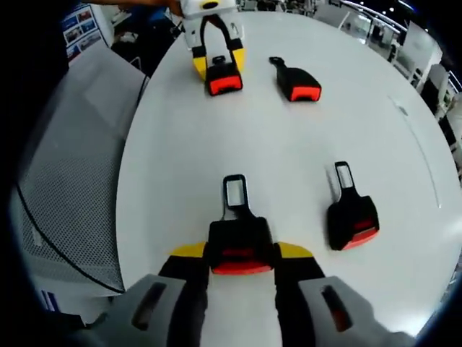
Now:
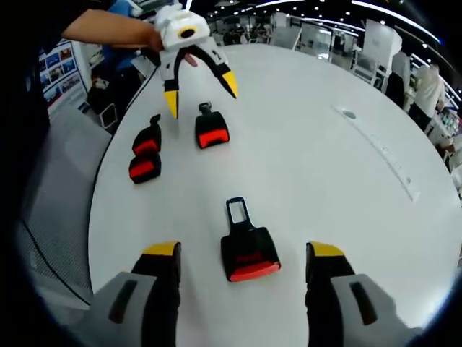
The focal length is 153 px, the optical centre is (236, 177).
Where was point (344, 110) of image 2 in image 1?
[399, 105]
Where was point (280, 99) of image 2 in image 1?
[348, 75]
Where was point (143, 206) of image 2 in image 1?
[216, 157]
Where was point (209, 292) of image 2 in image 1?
hidden
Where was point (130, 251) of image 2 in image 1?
[194, 219]
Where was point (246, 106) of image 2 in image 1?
[320, 72]
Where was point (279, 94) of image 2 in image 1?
[346, 70]
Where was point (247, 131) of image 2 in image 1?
[330, 97]
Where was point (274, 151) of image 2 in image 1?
[357, 125]
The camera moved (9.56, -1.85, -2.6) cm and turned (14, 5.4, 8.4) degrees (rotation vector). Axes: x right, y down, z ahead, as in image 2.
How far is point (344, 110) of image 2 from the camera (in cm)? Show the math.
Match in image 1: (399, 105)
Lens distortion: too large to triangulate
Estimated depth ≈ 29.0 cm
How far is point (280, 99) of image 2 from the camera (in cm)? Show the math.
Match in image 1: (348, 75)
Lens distortion: too large to triangulate
Estimated depth ≈ 31.8 cm
